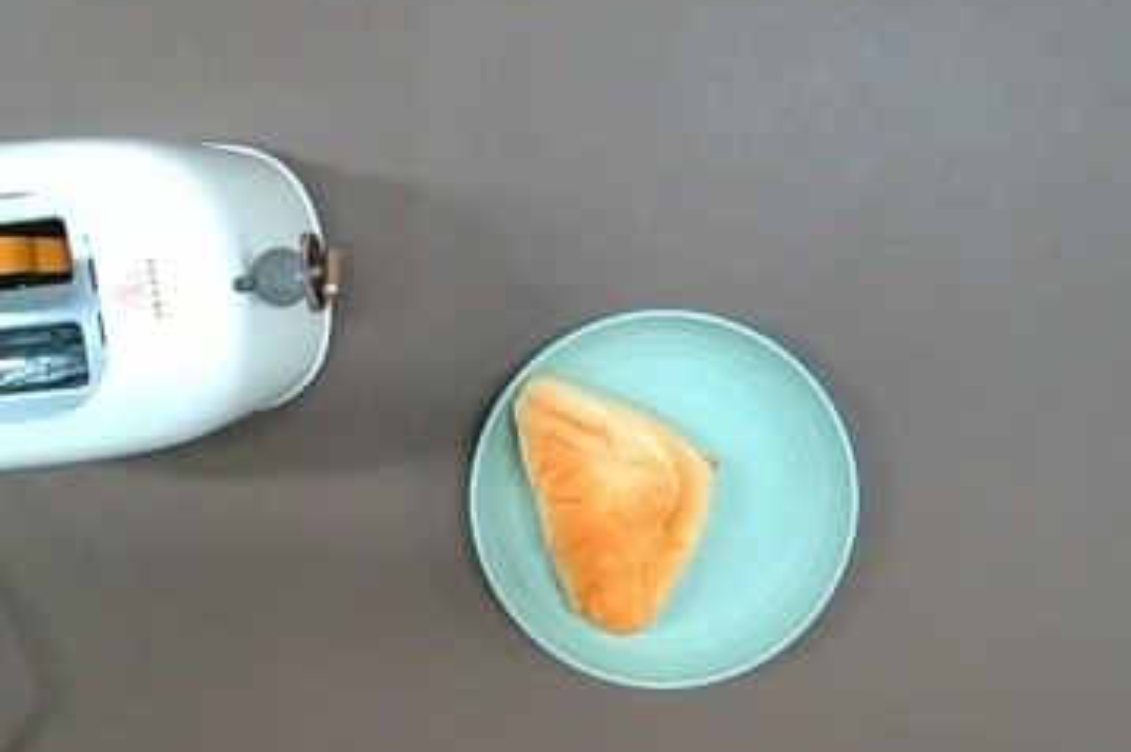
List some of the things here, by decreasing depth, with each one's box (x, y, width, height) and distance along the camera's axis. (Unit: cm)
turquoise plate: [471, 310, 388, 379]; 64.5 cm
orange bread slice: [515, 376, 199, 259]; 60.0 cm

